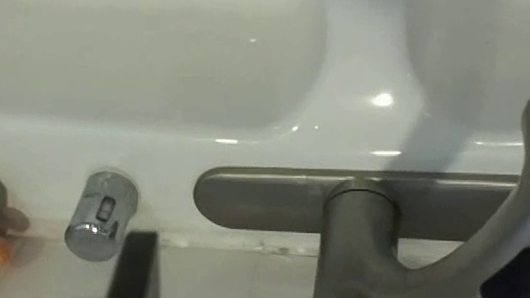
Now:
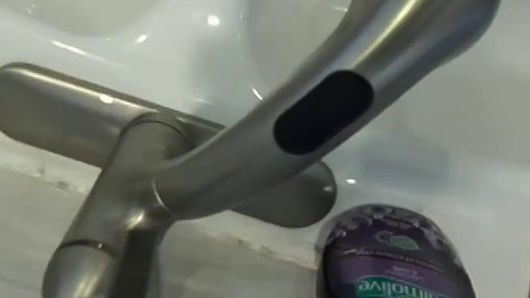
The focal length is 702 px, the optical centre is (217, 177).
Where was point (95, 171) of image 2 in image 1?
[310, 236]
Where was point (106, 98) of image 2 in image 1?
[301, 178]
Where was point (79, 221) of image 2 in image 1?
out of view
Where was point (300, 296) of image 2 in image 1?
out of view
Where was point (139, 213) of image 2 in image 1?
out of view
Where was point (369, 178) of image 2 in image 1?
out of view
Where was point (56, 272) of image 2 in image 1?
out of view
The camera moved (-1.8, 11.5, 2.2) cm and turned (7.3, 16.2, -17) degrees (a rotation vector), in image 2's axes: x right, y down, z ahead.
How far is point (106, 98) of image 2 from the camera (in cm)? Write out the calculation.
Match in image 1: (301, 178)
Lens distortion: small
Without the rotation = (301, 178) rotated by (-7.3, -16.2, 17) degrees = (86, 263)
Parallax in y = 263 - 98 = 165 px
Pixels from centre = 263 - 177 = 86 px
Depth = (focal length × move down - pixels from centre × move ahead) / parallax = (702 × 11.5 - 86 × 2.2) / 165 = (8073 - 189.2) / 165 = 7883.8 / 165 = 47.8 cm
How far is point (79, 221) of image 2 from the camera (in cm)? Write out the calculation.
Match in image 1: out of view, so can't triangulate
Estimated depth ≈ 37.7 cm
